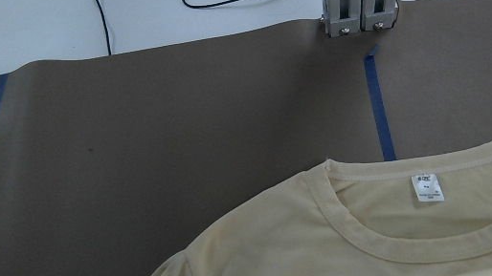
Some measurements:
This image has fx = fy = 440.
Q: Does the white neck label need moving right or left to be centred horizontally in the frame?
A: left
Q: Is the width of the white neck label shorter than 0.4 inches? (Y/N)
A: N
